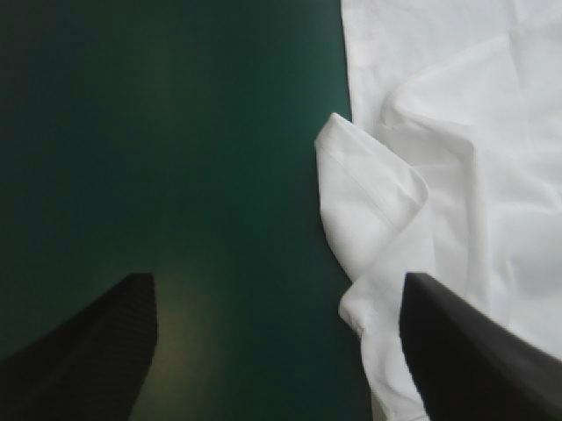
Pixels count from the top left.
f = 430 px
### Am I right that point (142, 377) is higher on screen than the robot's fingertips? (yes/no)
No.

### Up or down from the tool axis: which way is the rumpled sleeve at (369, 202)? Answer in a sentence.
For pointing at the rumpled sleeve at (369, 202), the required vertical shift in the end effector's frame is down.

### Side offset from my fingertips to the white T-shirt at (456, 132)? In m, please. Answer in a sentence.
The left/right gap between the gripper fingers and the white T-shirt at (456, 132) measures 0.120 m to the right.

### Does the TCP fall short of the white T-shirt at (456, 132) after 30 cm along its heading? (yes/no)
No

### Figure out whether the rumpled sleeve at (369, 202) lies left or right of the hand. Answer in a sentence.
Relative to my fingers, the rumpled sleeve at (369, 202) is on my right.

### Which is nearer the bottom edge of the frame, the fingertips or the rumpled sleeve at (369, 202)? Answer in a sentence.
The fingertips are closer to the bottom edge than the rumpled sleeve at (369, 202).

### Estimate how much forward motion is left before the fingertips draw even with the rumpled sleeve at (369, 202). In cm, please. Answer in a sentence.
The gripper's remaining advance to be level with the rumpled sleeve at (369, 202) is 16.9 cm.

